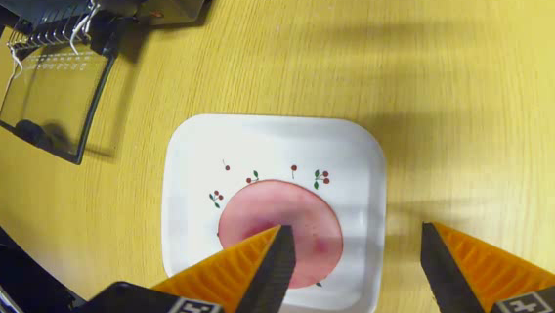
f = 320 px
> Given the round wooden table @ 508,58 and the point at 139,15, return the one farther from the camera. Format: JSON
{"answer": "point at 139,15"}
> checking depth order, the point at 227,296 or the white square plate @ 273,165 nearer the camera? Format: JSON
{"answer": "point at 227,296"}
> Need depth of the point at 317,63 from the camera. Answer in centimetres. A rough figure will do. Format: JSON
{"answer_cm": 21}
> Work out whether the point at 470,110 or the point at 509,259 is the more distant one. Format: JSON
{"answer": "point at 470,110"}
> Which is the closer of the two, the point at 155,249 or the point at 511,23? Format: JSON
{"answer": "point at 511,23"}
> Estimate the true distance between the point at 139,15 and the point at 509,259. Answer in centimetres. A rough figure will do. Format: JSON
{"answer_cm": 32}
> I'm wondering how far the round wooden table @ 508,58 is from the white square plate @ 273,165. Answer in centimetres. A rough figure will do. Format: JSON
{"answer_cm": 18}
